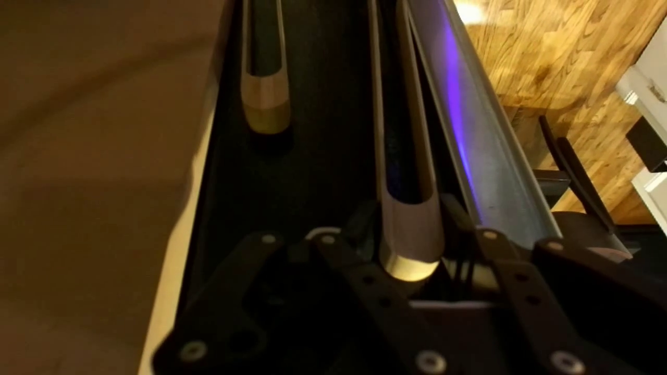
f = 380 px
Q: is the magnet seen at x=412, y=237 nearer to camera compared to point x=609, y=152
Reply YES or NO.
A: YES
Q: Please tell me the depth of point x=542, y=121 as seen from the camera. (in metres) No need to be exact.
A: ~2.03 metres
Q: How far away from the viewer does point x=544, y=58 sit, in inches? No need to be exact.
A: ~71 inches
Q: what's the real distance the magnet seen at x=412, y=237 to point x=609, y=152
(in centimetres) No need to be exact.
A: ~266 centimetres
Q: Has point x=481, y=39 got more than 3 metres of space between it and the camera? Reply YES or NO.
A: NO
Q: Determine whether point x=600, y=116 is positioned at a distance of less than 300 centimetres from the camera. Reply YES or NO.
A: YES
